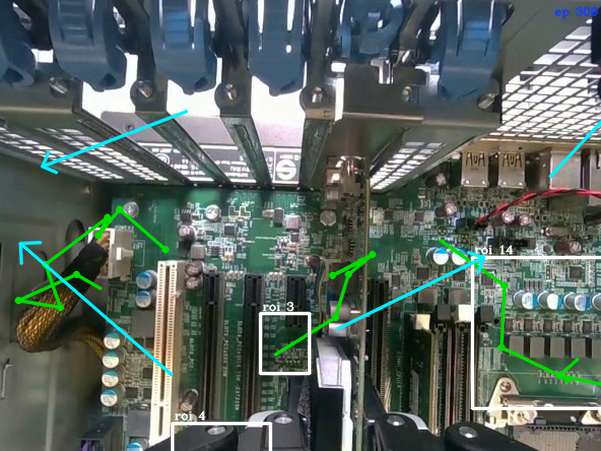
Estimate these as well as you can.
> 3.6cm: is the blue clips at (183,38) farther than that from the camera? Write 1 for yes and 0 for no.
1
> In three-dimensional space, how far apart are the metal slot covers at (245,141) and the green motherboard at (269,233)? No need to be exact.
roughly 9cm
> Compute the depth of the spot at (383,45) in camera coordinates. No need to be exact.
roughly 9cm
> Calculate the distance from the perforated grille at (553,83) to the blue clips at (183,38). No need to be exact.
roughly 11cm
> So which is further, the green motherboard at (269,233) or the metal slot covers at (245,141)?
the green motherboard
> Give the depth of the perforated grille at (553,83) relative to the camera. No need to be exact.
roughly 12cm
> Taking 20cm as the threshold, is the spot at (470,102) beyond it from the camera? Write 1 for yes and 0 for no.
0
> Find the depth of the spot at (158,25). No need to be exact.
roughly 8cm
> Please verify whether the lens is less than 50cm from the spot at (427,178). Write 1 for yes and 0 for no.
1
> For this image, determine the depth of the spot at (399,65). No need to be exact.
roughly 10cm
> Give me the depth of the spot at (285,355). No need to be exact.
roughly 20cm
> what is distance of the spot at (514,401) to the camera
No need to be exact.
roughly 20cm
